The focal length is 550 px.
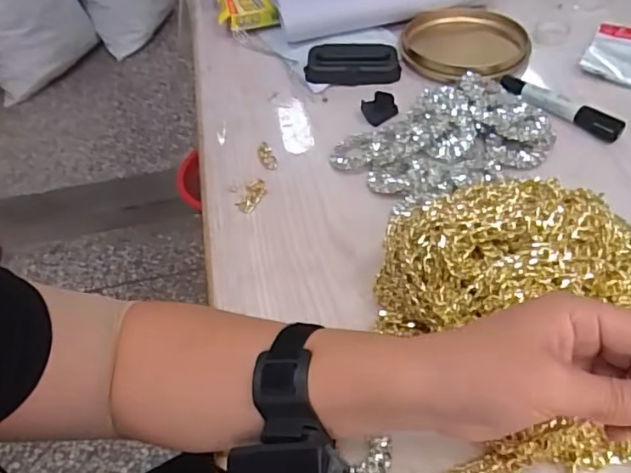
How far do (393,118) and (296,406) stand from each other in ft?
1.193

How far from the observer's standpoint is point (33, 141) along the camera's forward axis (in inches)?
73.82

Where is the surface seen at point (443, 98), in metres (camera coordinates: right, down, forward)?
(0.132, -0.140, 0.567)

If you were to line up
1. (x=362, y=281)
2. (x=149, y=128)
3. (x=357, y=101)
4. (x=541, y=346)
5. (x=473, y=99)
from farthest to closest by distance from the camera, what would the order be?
(x=149, y=128) → (x=357, y=101) → (x=473, y=99) → (x=362, y=281) → (x=541, y=346)

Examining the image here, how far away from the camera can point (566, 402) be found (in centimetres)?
24.6

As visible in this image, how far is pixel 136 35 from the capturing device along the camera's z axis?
2.202 meters

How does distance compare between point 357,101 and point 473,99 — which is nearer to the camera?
point 473,99

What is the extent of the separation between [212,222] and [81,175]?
1.397 m

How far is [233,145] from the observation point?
588mm

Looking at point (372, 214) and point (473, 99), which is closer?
point (372, 214)

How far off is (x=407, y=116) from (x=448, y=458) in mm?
345

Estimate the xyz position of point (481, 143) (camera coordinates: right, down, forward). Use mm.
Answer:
(164, -91, 544)

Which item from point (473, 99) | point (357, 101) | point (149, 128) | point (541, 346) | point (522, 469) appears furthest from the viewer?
point (149, 128)

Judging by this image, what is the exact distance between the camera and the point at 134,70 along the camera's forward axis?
219.0 cm

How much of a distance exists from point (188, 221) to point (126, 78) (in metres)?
0.851

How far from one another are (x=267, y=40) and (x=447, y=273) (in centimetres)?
45.9

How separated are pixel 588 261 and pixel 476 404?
158mm

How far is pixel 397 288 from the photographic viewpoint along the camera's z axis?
1.354 feet

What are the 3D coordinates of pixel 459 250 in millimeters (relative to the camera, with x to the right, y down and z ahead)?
(103, 11, 388)

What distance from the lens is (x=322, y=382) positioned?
12.04 inches

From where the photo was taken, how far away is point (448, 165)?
534 millimetres

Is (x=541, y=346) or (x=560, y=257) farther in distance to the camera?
(x=560, y=257)

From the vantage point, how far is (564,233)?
0.370 metres
